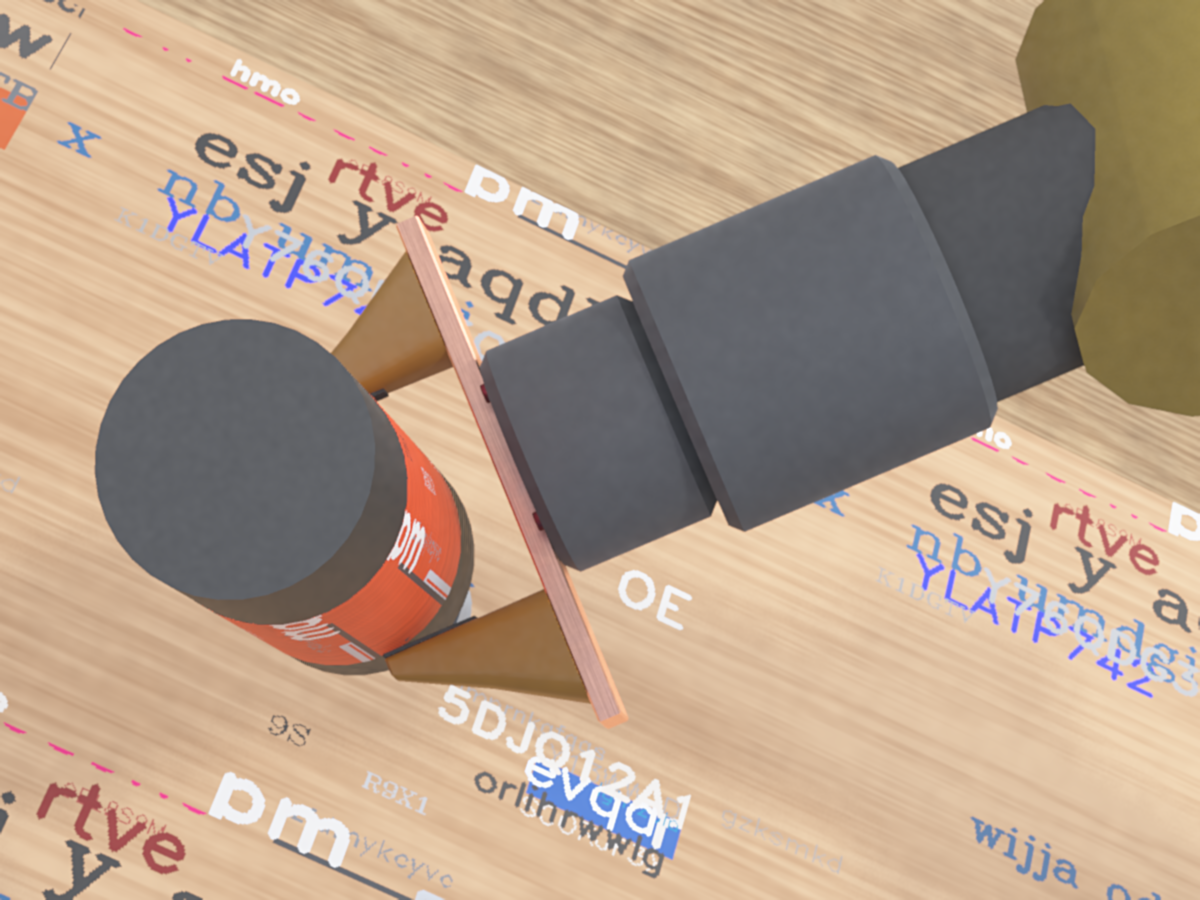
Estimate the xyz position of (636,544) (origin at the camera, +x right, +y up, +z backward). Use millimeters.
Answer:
(9, -23, -769)

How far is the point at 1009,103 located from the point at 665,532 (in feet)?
6.773

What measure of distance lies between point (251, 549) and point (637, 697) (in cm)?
47.4

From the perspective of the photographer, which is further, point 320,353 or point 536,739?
point 536,739

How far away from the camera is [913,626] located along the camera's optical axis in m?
1.195

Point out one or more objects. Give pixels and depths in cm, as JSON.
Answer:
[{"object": "bottle", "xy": [282, 496], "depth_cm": 66.3}]

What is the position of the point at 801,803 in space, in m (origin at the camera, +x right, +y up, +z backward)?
(0.071, -0.125, -1.123)

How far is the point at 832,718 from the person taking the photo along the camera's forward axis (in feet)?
3.780

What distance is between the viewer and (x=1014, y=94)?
278.9cm

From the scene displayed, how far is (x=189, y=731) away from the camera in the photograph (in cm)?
104.2

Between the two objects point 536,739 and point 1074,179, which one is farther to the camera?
point 536,739

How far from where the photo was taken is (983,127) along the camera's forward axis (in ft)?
9.007

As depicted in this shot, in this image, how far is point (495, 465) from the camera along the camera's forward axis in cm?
76.9

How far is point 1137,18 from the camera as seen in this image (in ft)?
2.475

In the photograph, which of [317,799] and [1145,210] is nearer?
[1145,210]

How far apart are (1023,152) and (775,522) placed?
46.0 cm

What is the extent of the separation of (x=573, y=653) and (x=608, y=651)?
373mm

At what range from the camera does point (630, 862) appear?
3.541 ft
